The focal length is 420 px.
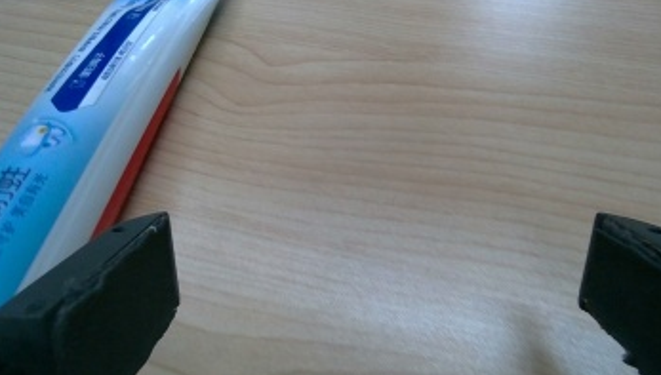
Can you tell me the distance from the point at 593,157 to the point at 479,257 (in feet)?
0.185

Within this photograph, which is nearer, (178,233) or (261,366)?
(261,366)

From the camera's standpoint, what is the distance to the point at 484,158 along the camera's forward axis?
5.66 inches

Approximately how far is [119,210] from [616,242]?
0.465 ft

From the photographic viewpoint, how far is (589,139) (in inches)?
5.60

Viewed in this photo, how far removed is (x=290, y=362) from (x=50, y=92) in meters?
0.120

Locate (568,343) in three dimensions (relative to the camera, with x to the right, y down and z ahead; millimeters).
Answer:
(64, 42, 108)

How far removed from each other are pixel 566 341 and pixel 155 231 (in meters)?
0.107

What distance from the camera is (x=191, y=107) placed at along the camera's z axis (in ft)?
0.577

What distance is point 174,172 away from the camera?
15.8cm

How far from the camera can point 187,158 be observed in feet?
0.528

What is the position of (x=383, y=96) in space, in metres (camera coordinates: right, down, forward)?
(0.021, -0.036, 0.166)

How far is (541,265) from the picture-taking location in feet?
0.396

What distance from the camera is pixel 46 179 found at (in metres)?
0.120

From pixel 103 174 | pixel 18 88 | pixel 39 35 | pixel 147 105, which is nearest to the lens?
pixel 103 174

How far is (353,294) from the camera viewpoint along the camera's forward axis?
0.123 metres

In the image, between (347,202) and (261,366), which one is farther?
(347,202)

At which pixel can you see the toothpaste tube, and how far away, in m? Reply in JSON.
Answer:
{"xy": [80, 136], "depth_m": 0.132}
